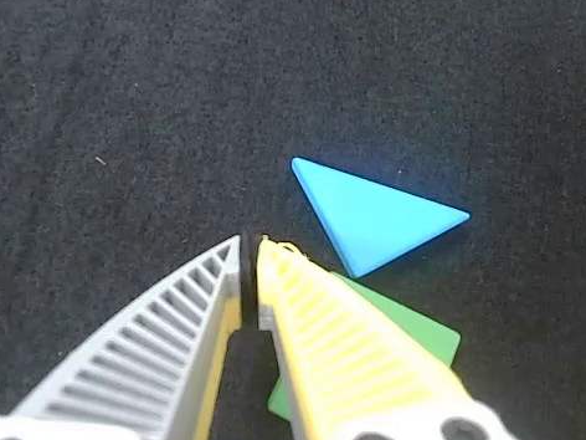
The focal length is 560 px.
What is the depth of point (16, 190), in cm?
14.5
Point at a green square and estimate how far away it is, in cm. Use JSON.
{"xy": [440, 339], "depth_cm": 13.5}
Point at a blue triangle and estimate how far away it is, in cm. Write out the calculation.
Location: (374, 223)
Edges: (352, 277), (381, 186)
Span in the image = √((381 − 352)² + (277 − 186)²) = 96 px
Actual span ≈ 2.5 cm
Distance from the camera = focal length × actual span ÷ span in the image = 560 × 2.5 ÷ 96 = 14.6 cm
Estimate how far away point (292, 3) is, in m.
0.162
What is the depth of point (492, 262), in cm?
14.5
